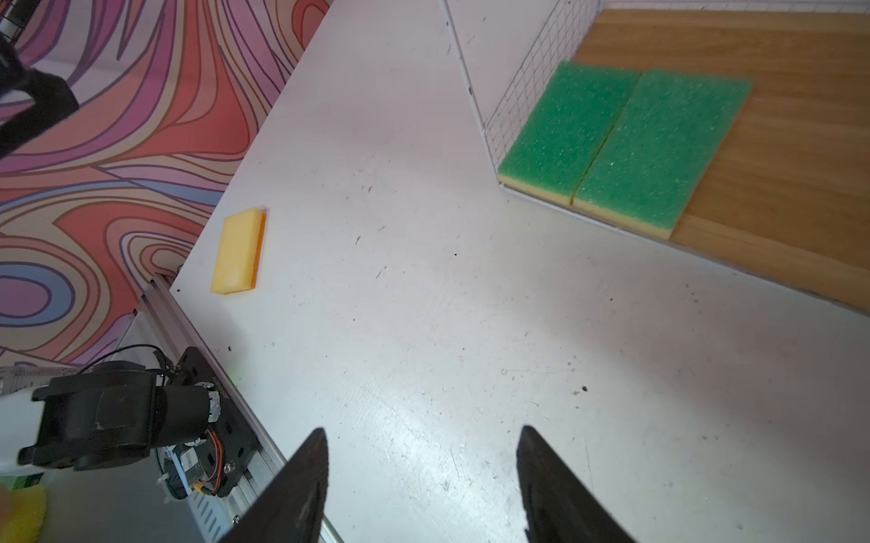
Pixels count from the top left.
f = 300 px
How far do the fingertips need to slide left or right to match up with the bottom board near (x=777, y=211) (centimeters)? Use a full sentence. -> In the left-right direction, the bottom board near (x=777, y=211) is displaced from the claw by 23.8 centimeters to the right.
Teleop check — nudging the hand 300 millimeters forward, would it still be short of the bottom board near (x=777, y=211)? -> No.
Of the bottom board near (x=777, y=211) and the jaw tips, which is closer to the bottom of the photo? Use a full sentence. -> The jaw tips are closer to the bottom edge than the bottom board near (x=777, y=211).
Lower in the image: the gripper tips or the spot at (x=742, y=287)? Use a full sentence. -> The gripper tips are lower in the image.
